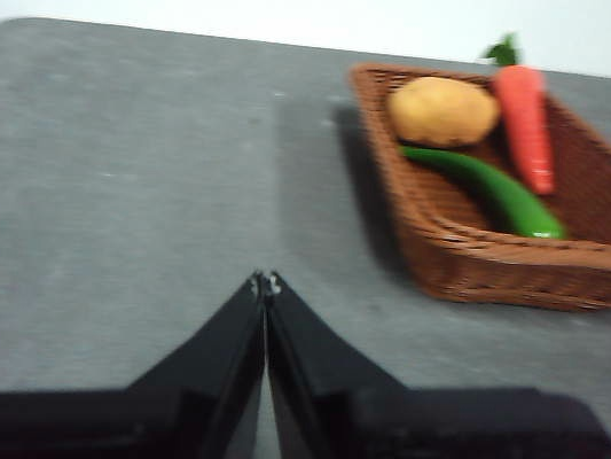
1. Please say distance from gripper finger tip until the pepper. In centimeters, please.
~29.4cm.
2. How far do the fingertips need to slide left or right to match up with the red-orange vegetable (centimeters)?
Right by 22.6cm.
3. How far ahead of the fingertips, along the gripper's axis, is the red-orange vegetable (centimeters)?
~32.3cm.
